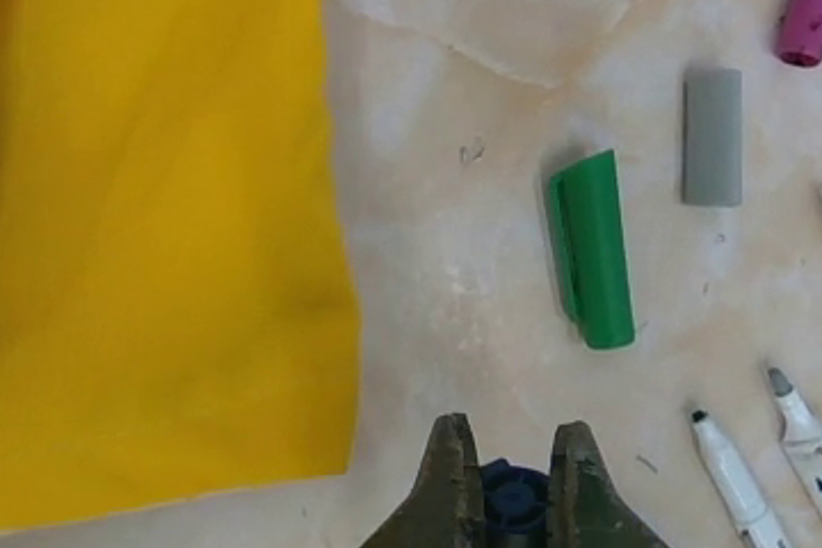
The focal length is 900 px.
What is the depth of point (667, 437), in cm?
21.2
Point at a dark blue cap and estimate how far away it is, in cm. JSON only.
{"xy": [514, 517], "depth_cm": 11.2}
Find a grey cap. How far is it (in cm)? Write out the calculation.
Pixel: (711, 135)
Edges: (712, 67), (712, 206)
Apparent size = 206 - 67 = 139 px
Actual size: about 3.1 cm
Depth = focal length * actual size / apparent size = 900 * 3.1 / 139 = 20.1 cm
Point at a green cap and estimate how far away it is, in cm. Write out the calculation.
Pixel: (590, 250)
Edges: (577, 162), (600, 348)
Apparent size = sqrt((600 - 577)^2 + (348 - 162)^2) = 187 px
Actual size: about 4.0 cm
Depth = focal length * actual size / apparent size = 900 * 4.0 / 187 = 19.3 cm
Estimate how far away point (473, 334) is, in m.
0.189
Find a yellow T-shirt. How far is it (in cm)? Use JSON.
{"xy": [76, 147], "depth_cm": 14.0}
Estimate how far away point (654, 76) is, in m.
0.201
